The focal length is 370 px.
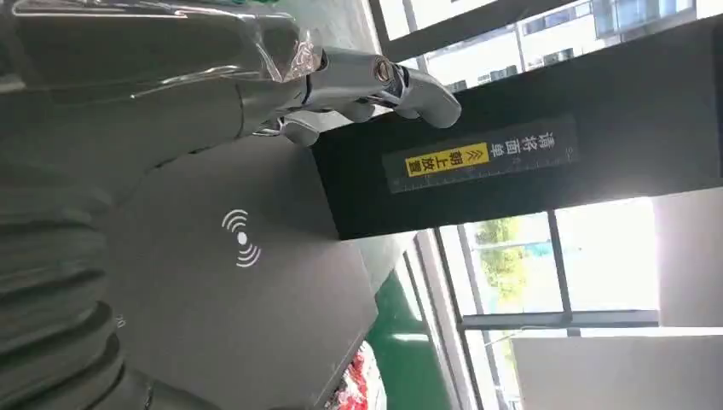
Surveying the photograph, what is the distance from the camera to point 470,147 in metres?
0.392

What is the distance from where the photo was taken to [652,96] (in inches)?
12.45

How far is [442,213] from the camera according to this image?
0.428 metres

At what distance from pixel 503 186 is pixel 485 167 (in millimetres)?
28

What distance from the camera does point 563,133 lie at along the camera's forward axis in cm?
35.2

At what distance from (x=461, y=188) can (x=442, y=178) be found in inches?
0.96

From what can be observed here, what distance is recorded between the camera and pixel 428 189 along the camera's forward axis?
427mm

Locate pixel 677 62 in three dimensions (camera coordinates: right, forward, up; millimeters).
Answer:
(261, 304, 121)

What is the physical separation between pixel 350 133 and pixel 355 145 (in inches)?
0.63

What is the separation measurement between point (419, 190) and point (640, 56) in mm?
239

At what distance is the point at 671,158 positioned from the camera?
0.321 m

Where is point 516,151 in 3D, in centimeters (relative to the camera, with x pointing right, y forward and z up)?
(15.2, 37.4, 5.7)

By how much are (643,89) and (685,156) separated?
7.0cm

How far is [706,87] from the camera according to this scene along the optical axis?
301mm

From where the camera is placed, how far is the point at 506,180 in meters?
0.387

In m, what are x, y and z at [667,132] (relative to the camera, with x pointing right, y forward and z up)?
(0.264, 0.318, 0.066)

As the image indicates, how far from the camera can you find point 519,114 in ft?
1.193

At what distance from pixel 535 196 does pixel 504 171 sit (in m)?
0.041
